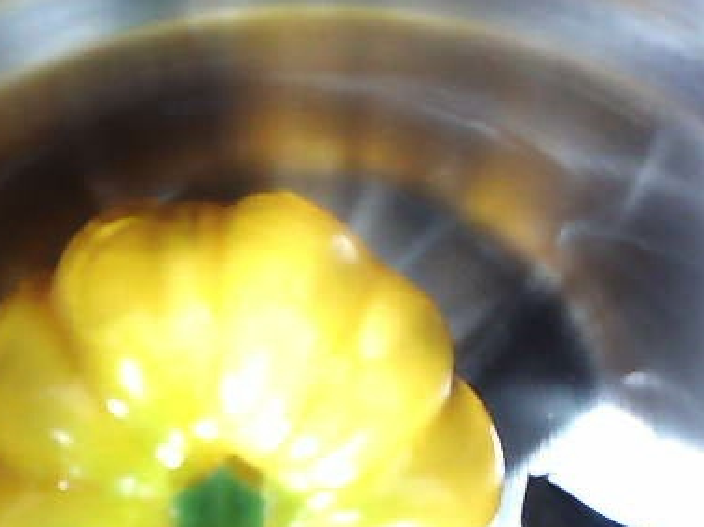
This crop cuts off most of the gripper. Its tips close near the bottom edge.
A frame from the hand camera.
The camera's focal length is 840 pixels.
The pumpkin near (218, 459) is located 3 centimeters from the end effector's fingertips.
